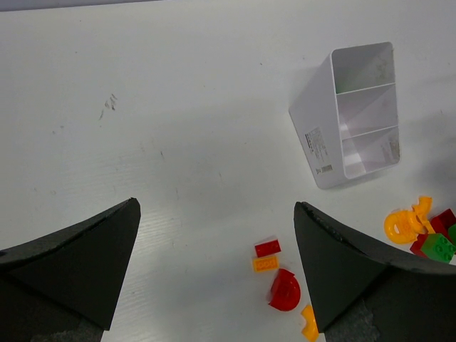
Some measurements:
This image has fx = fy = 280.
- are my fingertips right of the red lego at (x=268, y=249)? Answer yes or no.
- No.
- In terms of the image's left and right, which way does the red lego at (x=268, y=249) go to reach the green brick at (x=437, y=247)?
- Right.
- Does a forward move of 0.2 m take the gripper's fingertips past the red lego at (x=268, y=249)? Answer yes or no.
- Yes.
